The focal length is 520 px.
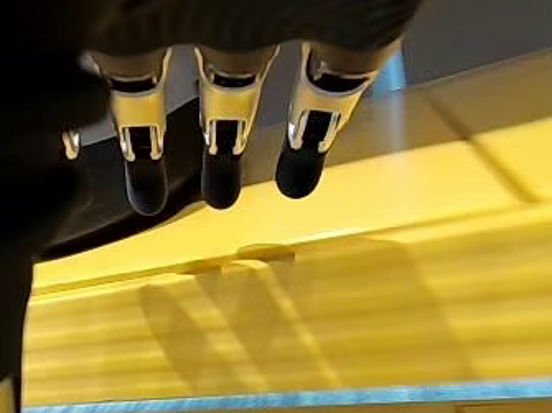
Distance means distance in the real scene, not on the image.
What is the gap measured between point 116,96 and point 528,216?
0.347ft

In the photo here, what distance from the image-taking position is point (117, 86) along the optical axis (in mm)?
132

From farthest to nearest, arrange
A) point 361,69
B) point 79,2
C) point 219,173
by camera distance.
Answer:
point 219,173, point 361,69, point 79,2

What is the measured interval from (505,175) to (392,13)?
94 mm

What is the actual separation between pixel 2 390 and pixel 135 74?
0.086 meters

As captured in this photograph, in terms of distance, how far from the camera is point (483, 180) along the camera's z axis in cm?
16.9

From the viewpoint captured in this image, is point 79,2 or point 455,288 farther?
point 455,288

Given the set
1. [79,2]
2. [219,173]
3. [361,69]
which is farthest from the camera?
[219,173]

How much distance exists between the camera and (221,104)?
0.485 feet

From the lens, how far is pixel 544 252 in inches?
5.54

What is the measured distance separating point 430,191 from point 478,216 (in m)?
0.026

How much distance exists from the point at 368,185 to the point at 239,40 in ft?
0.355

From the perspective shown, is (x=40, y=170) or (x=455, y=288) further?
(x=455, y=288)

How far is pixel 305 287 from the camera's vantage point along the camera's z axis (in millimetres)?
155

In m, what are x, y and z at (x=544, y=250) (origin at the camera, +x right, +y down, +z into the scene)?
(0.064, 0.012, 0.140)

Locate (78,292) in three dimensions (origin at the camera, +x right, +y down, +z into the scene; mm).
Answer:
(-69, 30, 173)

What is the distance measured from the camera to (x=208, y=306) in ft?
0.536

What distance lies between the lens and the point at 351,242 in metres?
0.151

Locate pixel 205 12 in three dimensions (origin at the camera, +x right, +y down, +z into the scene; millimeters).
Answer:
(-11, -28, 81)

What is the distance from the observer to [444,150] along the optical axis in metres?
0.211

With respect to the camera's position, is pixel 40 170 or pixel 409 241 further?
pixel 409 241

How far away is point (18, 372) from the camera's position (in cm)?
6.7

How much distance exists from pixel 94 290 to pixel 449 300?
0.110 meters
